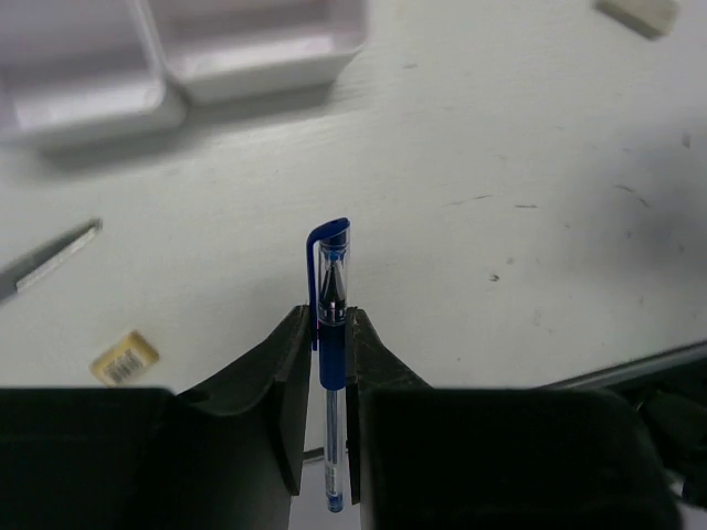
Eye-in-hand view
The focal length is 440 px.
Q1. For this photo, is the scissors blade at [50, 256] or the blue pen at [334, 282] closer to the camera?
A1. The blue pen

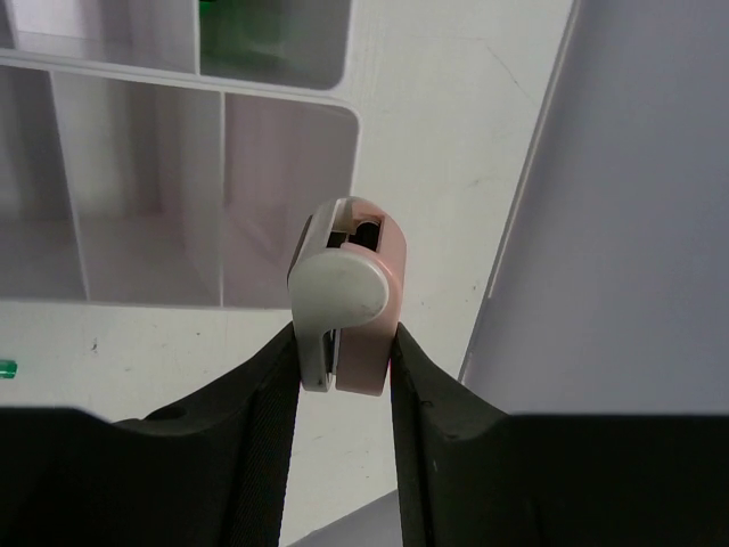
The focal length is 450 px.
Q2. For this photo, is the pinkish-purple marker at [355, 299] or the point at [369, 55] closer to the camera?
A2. The pinkish-purple marker at [355, 299]

